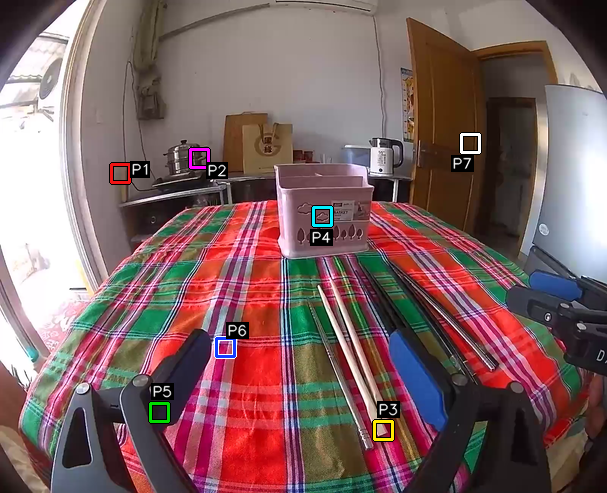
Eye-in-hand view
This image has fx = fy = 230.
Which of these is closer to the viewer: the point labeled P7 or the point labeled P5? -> the point labeled P5
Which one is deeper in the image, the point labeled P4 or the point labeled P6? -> the point labeled P4
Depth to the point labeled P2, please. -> 127.6cm
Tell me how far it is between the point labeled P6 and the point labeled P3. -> 15.4cm
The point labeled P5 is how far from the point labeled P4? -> 32.5cm
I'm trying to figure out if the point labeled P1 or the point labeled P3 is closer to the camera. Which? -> the point labeled P3
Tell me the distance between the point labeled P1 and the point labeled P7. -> 246.1cm
